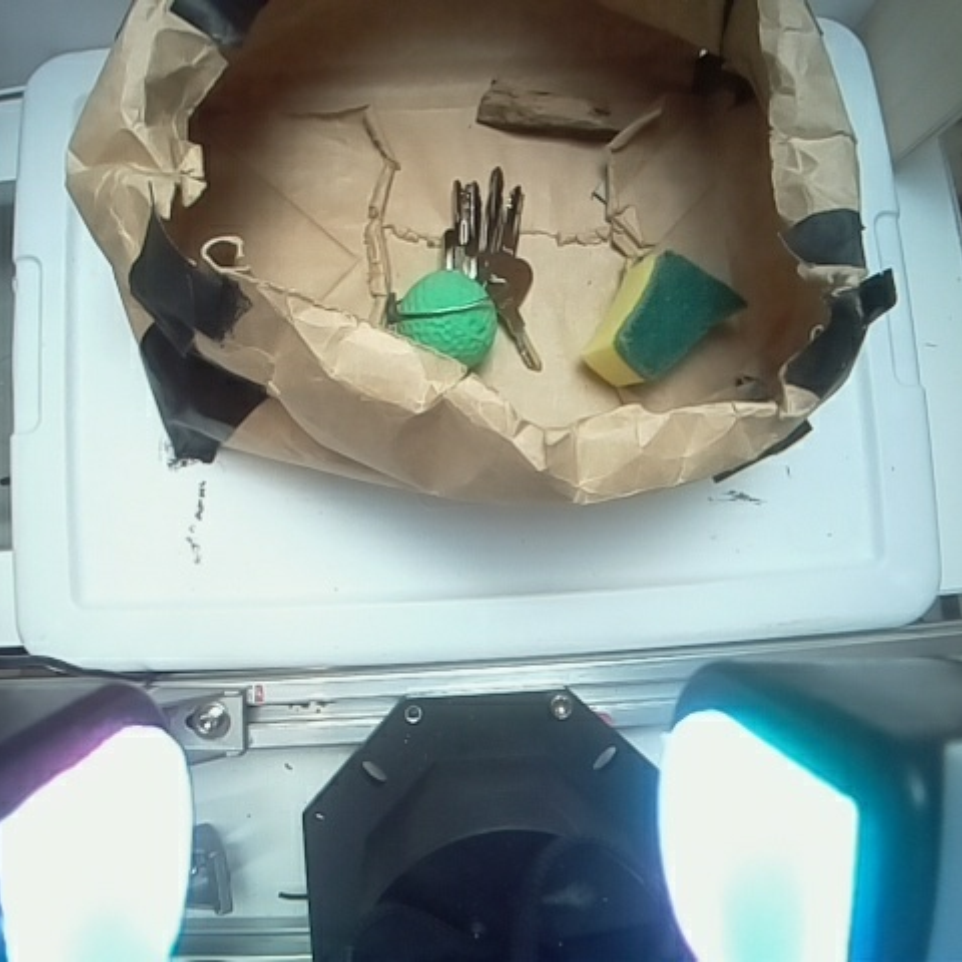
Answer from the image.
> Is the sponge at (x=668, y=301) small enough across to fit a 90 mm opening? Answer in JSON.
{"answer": true}
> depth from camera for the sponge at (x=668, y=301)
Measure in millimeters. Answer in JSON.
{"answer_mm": 260}
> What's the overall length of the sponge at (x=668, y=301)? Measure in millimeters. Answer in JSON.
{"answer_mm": 58}
